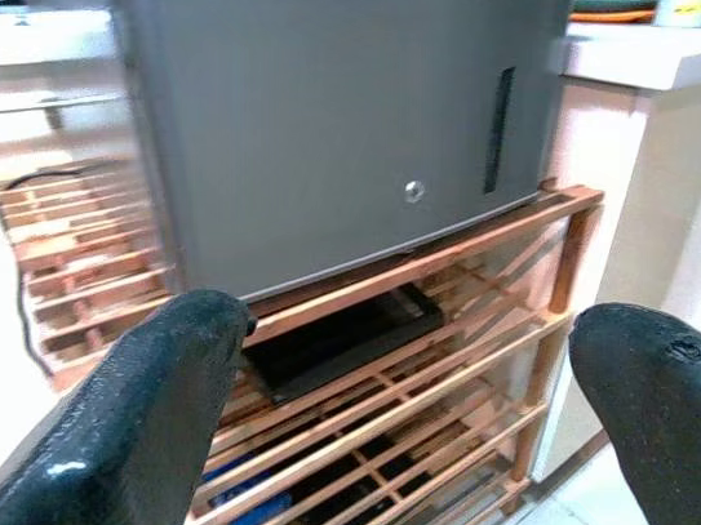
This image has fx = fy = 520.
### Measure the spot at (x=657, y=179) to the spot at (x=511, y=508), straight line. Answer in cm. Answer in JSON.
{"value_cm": 62.6}

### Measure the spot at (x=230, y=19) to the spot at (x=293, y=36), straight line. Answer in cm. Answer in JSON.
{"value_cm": 4.2}

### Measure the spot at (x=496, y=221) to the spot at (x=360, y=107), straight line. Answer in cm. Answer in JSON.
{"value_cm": 23.3}

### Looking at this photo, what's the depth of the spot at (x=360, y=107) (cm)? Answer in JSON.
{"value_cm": 38.0}

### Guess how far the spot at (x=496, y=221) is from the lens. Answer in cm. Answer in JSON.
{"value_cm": 54.8}

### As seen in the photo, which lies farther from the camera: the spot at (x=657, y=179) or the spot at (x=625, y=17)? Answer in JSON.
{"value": "spot at (x=625, y=17)"}

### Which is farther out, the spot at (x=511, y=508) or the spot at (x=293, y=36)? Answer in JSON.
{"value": "spot at (x=511, y=508)"}

